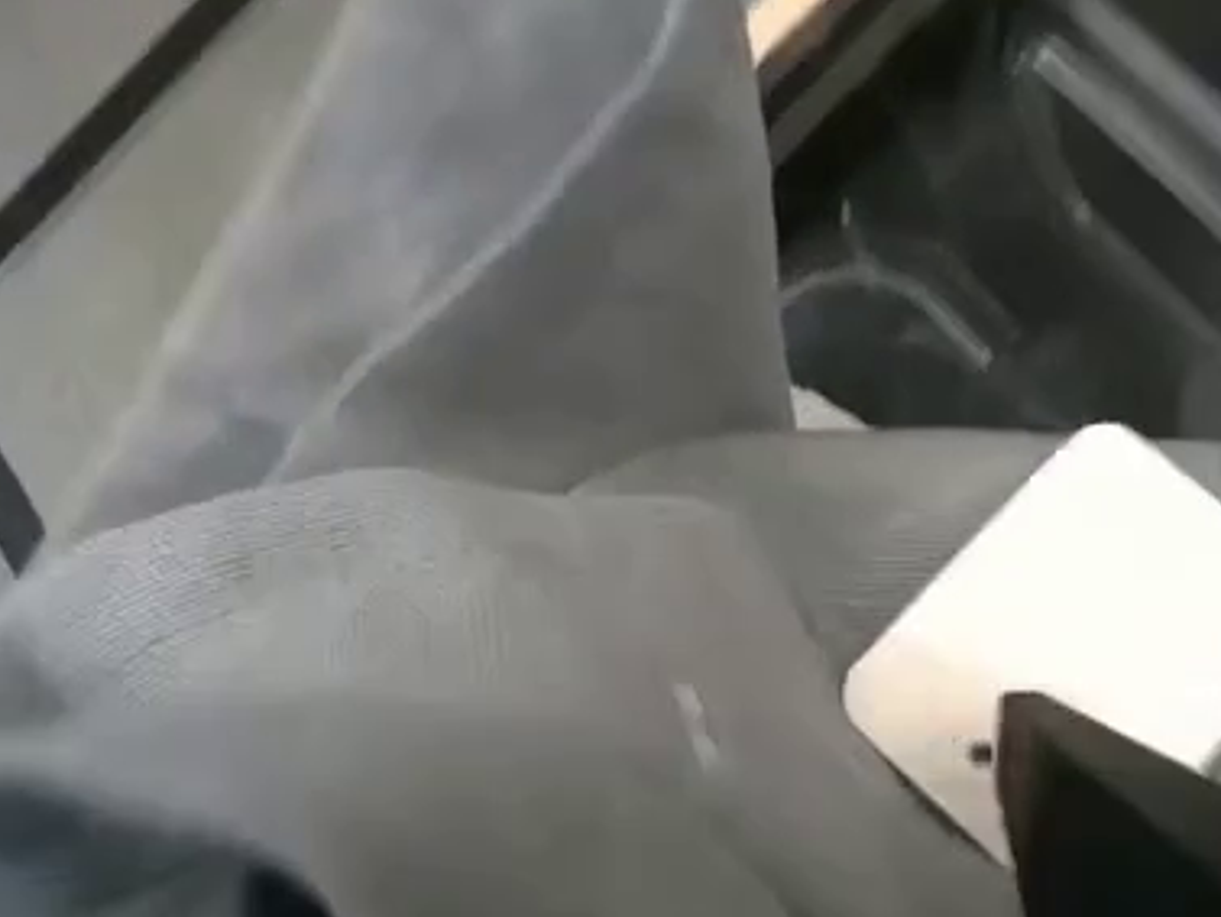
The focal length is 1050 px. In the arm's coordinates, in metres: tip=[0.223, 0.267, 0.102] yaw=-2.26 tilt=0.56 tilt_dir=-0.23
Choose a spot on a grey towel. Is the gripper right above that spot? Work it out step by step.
Grey towel: at (497, 704)
Going straight down, the gripper lands at: (825, 733)
Error right in the image ≈ -0.022 m
Error up in the image ≈ 0.003 m
Image right, in the arm's axes = (cos(yaw), sin(yaw)) = (cos(-2.26), sin(-2.26)) = (-0.636, -0.772)
Image up, in the arm's axes = (-sin(yaw), cos(yaw)) = (0.772, -0.636)
Move = error right × image right + error up × image up = -0.022 × (-0.636, -0.772) + 0.003 × (0.772, -0.636) = (0.016, 0.015) m
Goal = tip + move = (0.223, 0.267) + (0.016, 0.015) = (0.239, 0.282) m
Distance to move = √(0.016² + 0.015²) = 0.022 m
Lined up (within 0.02 m)? 0.022 ≥ 0.02, so no
